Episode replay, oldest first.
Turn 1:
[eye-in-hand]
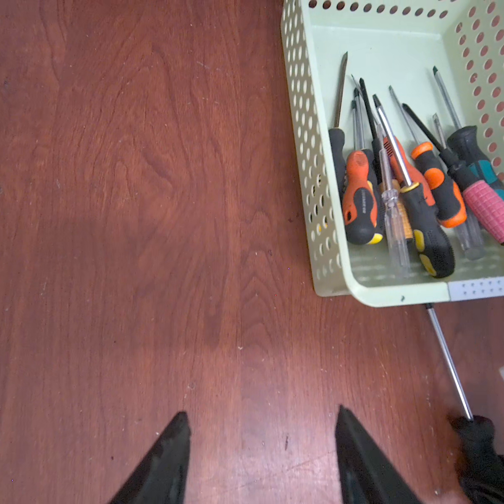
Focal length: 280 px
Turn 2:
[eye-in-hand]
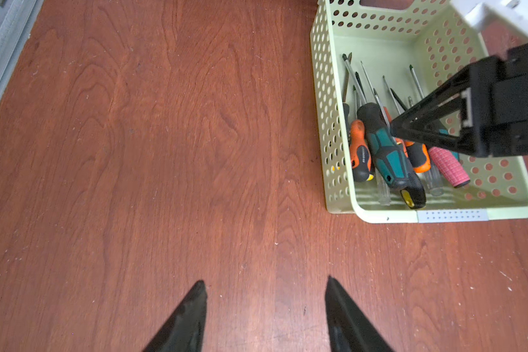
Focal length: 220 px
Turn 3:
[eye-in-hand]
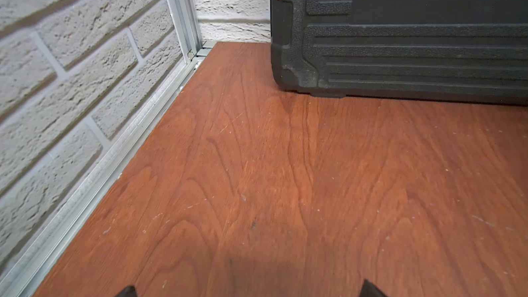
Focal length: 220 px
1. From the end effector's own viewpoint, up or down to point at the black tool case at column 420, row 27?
up
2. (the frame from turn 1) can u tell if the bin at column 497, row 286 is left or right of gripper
right
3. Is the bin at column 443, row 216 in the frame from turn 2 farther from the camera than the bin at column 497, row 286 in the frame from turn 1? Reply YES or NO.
YES
